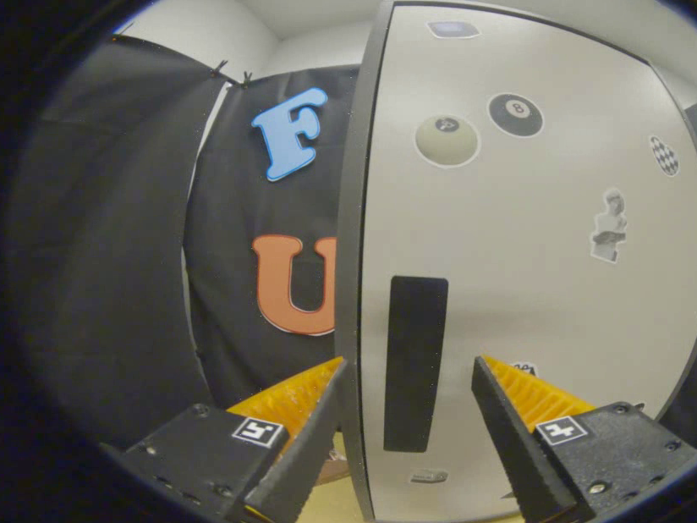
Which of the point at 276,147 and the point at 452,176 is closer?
the point at 452,176

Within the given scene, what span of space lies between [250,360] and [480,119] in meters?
0.858

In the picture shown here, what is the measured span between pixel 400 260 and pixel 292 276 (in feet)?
1.919

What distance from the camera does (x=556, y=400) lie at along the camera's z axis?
0.072 metres

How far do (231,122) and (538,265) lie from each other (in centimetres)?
107.3

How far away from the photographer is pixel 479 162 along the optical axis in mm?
165

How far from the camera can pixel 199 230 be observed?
79.9 centimetres

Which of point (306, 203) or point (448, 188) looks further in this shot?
point (306, 203)

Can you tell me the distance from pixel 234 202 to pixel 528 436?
0.883m

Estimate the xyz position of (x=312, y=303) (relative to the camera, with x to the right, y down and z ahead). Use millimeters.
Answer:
(-98, 126, 714)

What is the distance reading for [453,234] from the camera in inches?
6.71

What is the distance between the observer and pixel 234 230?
2.547 ft

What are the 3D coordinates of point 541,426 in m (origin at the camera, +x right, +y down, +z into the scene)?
(0.059, 0.066, 0.057)

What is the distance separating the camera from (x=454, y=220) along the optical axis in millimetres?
170

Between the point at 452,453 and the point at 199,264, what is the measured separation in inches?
34.11

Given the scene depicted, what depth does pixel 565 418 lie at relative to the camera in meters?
0.054

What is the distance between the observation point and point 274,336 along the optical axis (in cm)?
73.5

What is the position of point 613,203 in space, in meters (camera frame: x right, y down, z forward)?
(0.214, -0.055, 0.138)

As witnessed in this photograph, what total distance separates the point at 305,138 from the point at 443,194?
0.738 meters

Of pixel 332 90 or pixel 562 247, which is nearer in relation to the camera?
pixel 562 247

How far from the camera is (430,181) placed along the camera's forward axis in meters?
0.174
